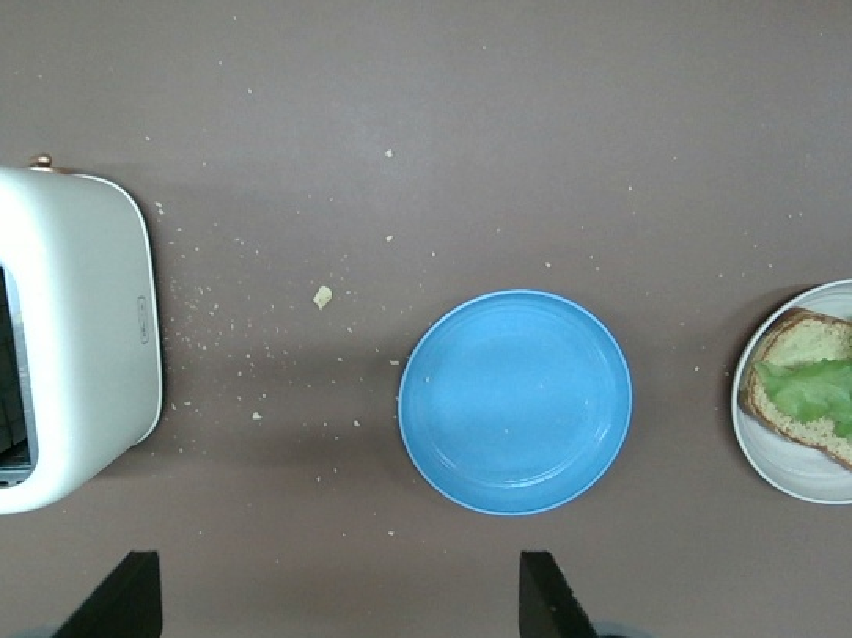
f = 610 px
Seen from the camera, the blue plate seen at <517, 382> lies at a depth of 0.531 m.
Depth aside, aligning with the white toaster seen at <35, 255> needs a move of 0.196 m left and 0.091 m up.
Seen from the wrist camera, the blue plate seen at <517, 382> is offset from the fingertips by 0.129 m right.
